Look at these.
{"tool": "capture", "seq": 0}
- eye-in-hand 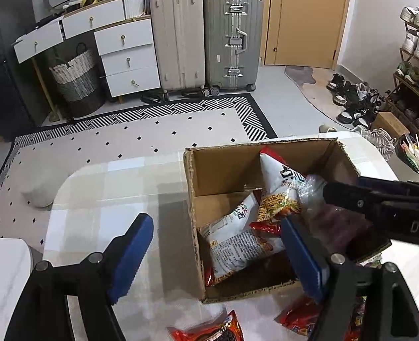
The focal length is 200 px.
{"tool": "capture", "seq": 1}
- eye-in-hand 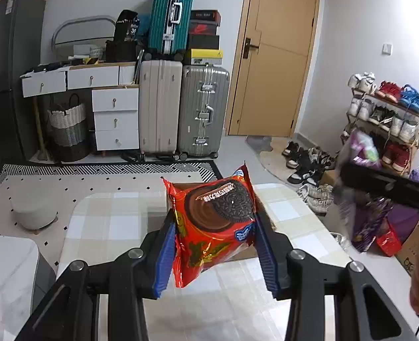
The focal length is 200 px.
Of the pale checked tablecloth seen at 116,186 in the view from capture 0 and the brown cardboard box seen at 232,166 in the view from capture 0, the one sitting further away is the pale checked tablecloth.
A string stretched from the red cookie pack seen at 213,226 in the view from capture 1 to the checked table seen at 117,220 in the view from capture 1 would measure 0.6 m.
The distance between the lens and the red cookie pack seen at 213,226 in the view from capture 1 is 0.1 m.
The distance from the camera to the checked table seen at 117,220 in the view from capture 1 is 0.6 m.
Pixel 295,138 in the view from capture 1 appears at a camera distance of 3.3 m.
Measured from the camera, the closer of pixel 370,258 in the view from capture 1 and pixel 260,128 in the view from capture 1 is pixel 370,258 in the view from capture 1.
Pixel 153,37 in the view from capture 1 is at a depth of 1.4 m.
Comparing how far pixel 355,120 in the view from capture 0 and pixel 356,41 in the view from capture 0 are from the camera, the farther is pixel 356,41 in the view from capture 0.
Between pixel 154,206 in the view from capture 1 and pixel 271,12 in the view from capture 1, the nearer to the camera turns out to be pixel 154,206 in the view from capture 1.
